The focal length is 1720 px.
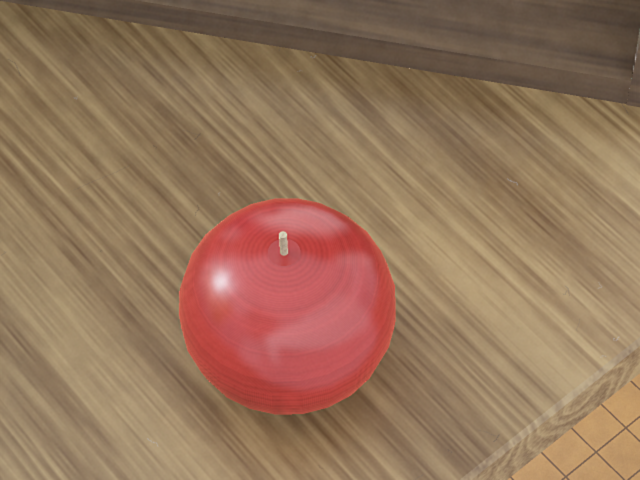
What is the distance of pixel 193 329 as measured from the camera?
1.825ft

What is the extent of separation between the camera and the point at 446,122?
65.8cm

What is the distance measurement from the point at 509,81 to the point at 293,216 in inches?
5.76

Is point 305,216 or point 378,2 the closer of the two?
point 305,216

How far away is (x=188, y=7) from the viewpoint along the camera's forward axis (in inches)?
26.50

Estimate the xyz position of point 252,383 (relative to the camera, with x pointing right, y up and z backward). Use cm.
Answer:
(-2.2, -4.6, -55.0)

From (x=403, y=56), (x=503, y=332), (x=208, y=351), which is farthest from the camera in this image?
(x=403, y=56)

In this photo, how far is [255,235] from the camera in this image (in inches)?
21.75

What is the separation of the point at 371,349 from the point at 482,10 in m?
0.18

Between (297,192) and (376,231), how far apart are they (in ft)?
0.11

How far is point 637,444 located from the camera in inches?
60.12

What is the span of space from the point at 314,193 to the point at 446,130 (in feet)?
0.19

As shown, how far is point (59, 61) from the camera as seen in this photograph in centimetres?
67.8

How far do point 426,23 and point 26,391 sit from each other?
0.21 meters

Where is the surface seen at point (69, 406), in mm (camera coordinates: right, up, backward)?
(-87, -58, -594)

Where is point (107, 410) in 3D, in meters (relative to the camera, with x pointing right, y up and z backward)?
(-0.073, -0.059, -0.592)

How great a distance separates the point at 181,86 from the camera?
0.67 metres

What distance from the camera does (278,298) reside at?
0.54 m

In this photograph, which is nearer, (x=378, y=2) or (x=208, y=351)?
(x=208, y=351)

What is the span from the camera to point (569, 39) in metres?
0.66

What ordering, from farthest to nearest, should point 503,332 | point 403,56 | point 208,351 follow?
point 403,56, point 503,332, point 208,351

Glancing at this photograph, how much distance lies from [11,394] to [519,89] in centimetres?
22.7
